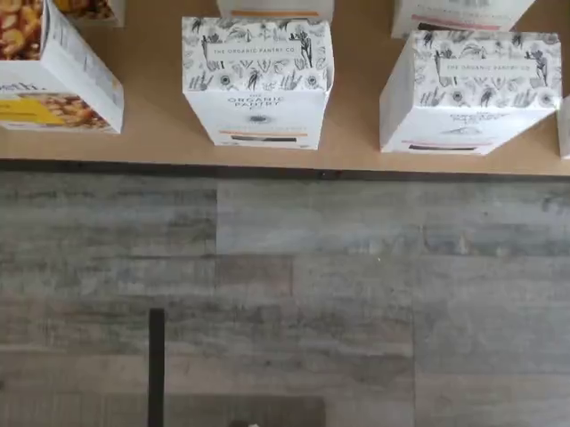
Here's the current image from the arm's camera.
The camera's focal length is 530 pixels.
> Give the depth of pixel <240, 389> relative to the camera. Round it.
approx. 26 inches
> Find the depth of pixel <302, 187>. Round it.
approx. 27 inches
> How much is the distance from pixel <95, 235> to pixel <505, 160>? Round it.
approx. 20 inches
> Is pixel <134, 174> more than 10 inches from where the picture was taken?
yep
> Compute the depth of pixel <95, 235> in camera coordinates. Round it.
approx. 27 inches
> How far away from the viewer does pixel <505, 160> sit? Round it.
approx. 24 inches
